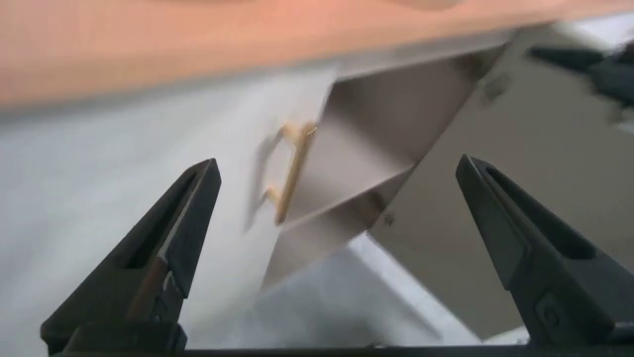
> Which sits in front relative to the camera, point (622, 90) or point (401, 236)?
point (622, 90)
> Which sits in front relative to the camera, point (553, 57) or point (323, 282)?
point (553, 57)
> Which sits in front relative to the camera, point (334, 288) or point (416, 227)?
point (416, 227)
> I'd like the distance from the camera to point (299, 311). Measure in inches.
about 33.9in
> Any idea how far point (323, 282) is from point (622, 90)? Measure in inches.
about 31.8in
